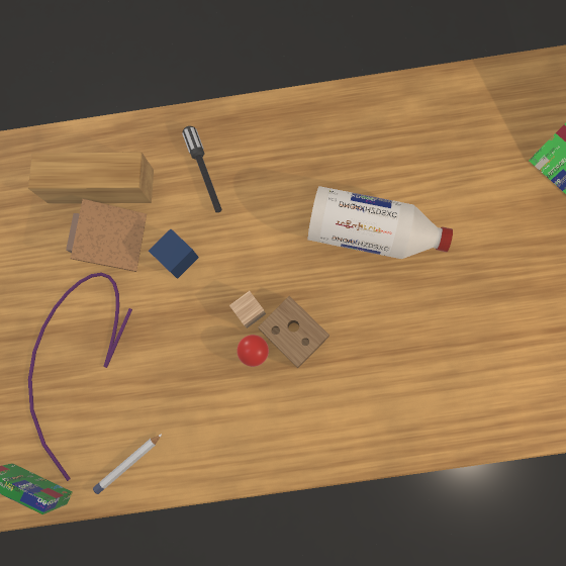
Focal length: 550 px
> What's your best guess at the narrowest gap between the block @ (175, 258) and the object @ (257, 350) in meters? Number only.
0.123
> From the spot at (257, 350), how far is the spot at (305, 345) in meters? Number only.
0.064
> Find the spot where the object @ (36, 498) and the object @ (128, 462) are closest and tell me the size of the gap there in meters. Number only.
0.028
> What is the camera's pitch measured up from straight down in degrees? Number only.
12
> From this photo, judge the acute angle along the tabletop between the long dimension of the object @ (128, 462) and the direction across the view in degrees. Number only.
41
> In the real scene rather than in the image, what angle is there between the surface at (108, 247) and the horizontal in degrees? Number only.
27
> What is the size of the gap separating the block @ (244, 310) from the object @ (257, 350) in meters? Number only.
0.012
